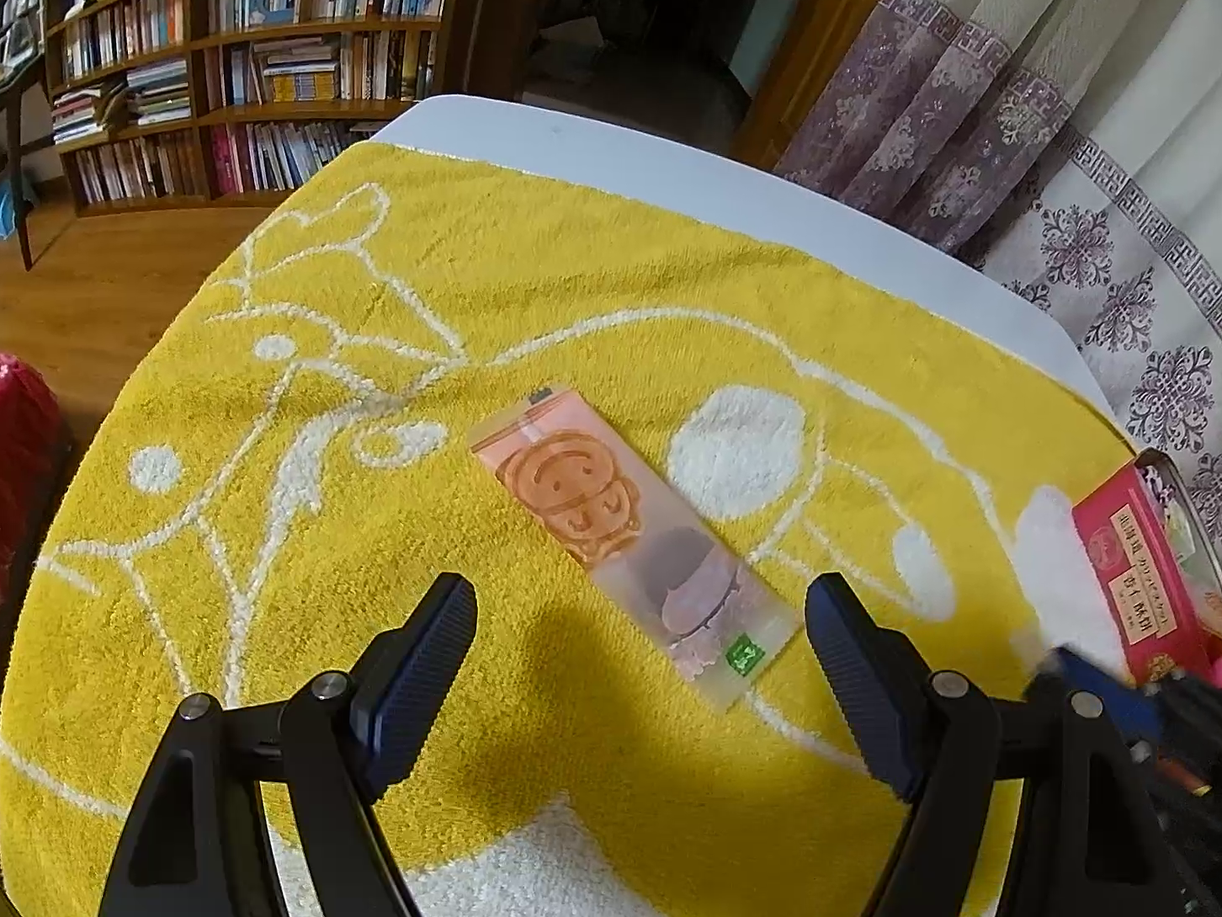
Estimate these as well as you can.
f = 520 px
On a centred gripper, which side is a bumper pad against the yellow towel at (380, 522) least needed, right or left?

right

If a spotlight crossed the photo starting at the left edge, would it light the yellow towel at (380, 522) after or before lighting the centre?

before

